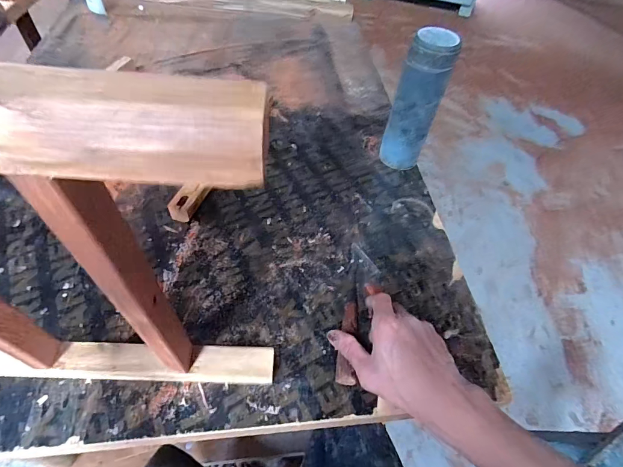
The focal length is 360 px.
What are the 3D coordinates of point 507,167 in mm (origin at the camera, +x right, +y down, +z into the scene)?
(889, -302, 1627)

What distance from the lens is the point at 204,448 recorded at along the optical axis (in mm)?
800

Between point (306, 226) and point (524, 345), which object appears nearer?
point (306, 226)

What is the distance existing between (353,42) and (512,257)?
981 millimetres

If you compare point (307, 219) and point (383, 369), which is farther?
point (307, 219)

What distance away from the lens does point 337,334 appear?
399 mm

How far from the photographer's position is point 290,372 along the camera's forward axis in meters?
0.407

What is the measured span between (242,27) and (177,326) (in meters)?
0.785

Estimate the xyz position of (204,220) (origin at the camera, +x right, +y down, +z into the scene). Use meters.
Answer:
(-0.157, -0.019, 0.527)

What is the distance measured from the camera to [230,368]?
384 millimetres

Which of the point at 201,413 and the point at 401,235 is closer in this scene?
the point at 201,413

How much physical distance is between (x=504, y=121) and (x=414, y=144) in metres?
1.489

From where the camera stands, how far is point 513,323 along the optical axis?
1216 millimetres

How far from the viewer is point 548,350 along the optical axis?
3.822 feet

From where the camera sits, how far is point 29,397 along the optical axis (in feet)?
1.215

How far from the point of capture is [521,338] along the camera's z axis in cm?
118.1

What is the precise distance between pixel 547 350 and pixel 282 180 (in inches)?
43.39

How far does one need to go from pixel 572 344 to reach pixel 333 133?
109.2cm

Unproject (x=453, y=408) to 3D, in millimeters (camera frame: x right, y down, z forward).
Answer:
(123, 152, 311)

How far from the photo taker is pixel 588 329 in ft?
3.988

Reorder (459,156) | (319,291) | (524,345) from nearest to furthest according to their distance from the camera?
(319,291) < (524,345) < (459,156)

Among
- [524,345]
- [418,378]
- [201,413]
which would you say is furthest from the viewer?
[524,345]

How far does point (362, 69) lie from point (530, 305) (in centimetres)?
101.2
